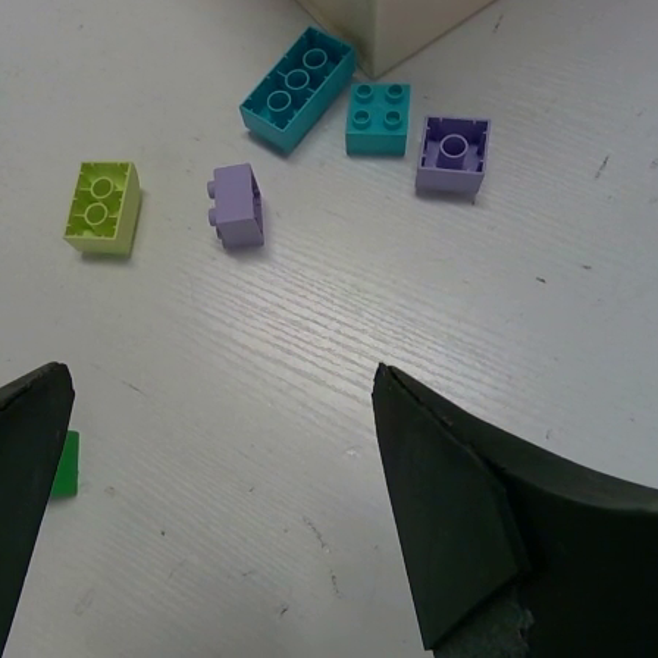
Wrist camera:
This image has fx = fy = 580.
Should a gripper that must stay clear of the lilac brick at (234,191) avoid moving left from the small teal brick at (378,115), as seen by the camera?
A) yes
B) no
A
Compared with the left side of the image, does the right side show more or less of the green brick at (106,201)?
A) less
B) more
A
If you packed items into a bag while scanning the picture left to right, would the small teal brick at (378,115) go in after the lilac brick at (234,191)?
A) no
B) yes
B
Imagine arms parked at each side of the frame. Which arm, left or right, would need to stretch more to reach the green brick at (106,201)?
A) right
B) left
A
